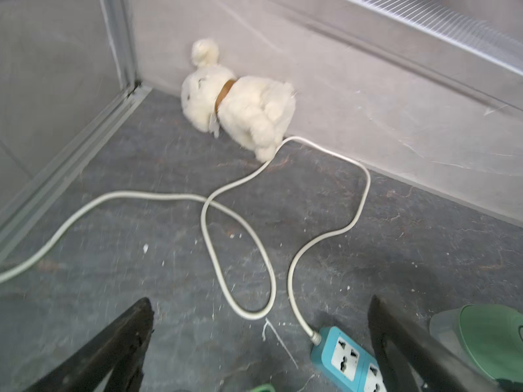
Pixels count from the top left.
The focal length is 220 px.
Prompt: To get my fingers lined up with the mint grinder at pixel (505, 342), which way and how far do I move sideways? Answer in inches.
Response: Roughly 12.4 inches to the right.

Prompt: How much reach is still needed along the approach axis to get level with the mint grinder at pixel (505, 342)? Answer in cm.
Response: Roughly 10.5 centimeters ahead of the tips.

